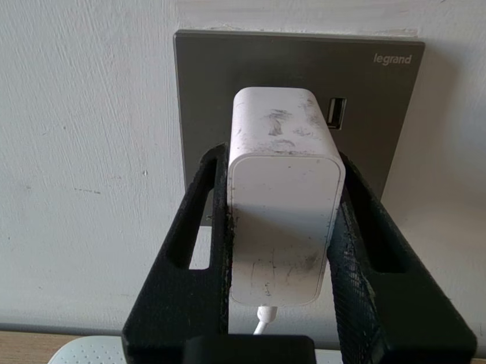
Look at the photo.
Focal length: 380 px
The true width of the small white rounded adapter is 29 millimetres.
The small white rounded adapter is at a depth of 98 millimetres.
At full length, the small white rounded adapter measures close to 71 millimetres.
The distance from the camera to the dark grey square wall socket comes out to 143 millimetres.
